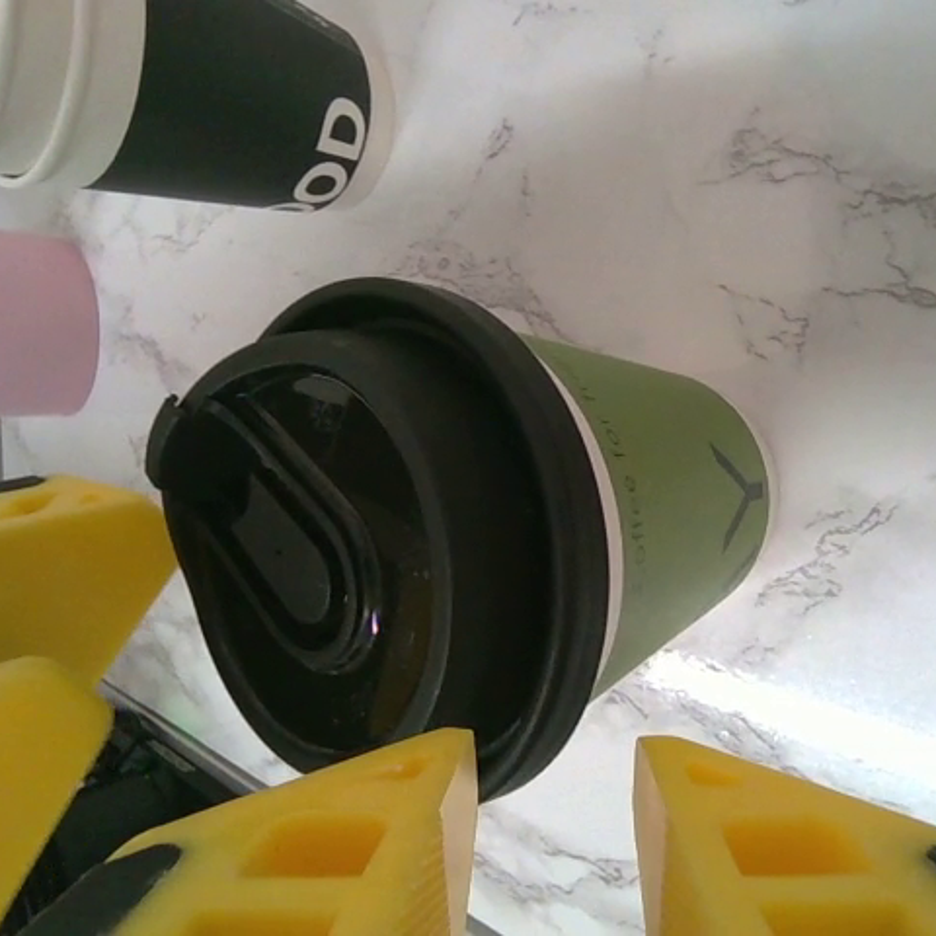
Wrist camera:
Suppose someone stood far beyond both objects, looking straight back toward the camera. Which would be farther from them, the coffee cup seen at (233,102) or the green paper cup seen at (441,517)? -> The green paper cup.
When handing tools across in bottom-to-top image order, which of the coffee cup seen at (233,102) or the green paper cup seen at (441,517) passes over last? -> The coffee cup.
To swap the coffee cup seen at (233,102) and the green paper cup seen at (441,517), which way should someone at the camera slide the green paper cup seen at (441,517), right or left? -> Left.
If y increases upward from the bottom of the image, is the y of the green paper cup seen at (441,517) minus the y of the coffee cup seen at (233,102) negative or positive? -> Negative.
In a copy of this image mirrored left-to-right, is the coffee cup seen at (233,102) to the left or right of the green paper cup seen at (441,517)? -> Right.
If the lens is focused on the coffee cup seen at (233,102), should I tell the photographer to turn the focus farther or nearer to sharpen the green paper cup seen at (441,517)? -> Nearer.
